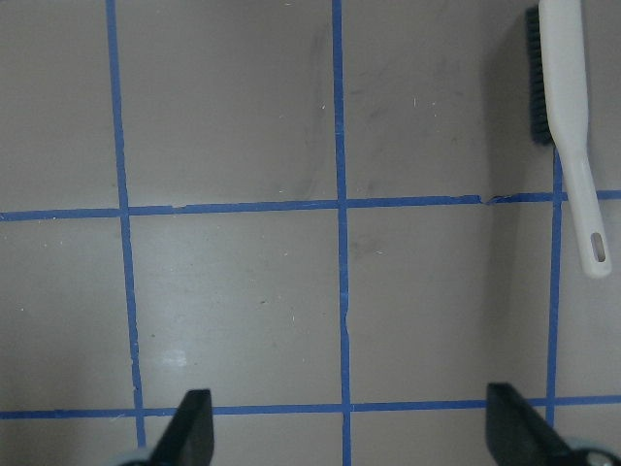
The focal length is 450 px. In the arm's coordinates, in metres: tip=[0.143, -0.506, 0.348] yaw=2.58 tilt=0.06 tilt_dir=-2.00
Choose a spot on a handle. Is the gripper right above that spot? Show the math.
Handle: at (592, 240)
Where the gripper would land: (328, 271)
Error right in the image ≈ 0.245 m
Error up in the image ≈ 0.035 m
Image right, in the arm's axes = (cos(yaw), sin(yaw)) = (cos(2.58), sin(2.58)) = (-0.846, 0.533)
Image up, in the arm's axes = (-sin(yaw), cos(yaw)) = (-0.533, -0.846)
Move = error right × image right + error up × image up = 0.245 × (-0.846, 0.533) + 0.035 × (-0.533, -0.846) = (-0.226, 0.101) m
Target = tip + move = (0.143, -0.506) + (-0.226, 0.101) = (-0.083, -0.405) m
Length of the move = √((-0.226)² + 0.101²) = 0.248 m
Lined up (within 0.02 m)? 0.248 ≥ 0.02, so no
